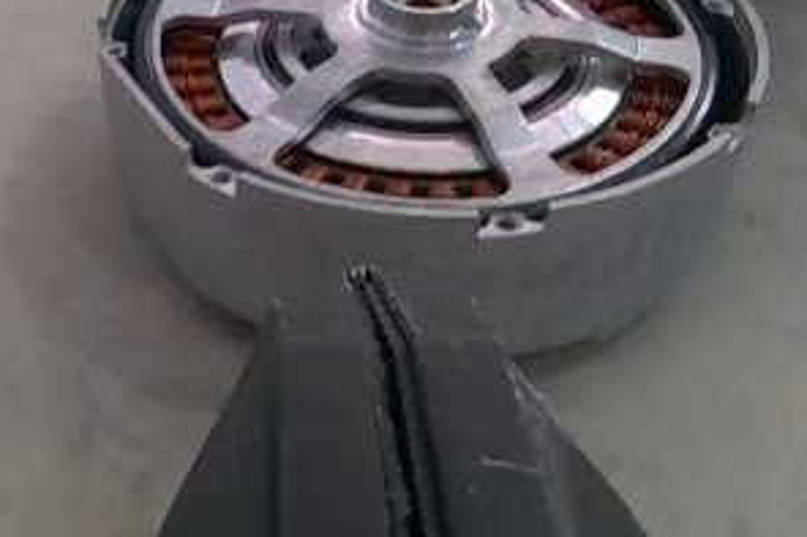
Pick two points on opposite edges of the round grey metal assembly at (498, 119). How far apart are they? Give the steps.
Actual size ≈ 8.0 cm
Edges: (102, 71), (738, 149)
Size in the image = sqrt((738 - 102)^2 + (149 - 71)^2) = 641 px
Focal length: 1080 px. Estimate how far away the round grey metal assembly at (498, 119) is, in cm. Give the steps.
Depth = focal length * actual size / size in the image = 1080 * 8.0 / 641 = 13.5 cm
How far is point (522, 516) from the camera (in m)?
0.063
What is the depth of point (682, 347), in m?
0.138
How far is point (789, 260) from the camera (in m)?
0.149
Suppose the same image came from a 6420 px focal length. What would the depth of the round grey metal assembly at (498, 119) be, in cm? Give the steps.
Depth = focal length * actual size / size in the image = 6420 * 8.0 / 641 = 80.1 cm
